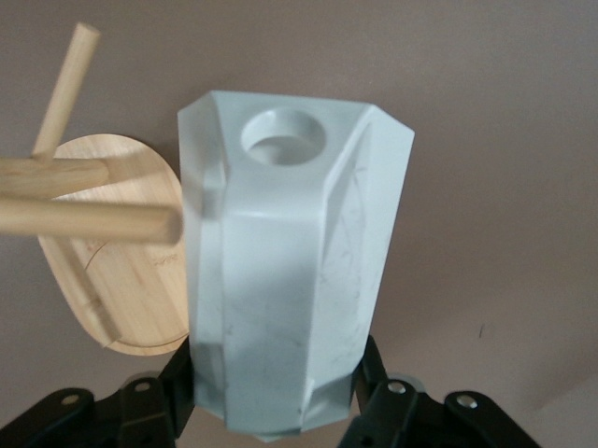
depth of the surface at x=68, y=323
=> 345 mm
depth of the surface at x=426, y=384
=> 478 mm
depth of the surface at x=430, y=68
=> 400 mm
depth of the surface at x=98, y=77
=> 315 mm
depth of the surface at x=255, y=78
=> 352 mm
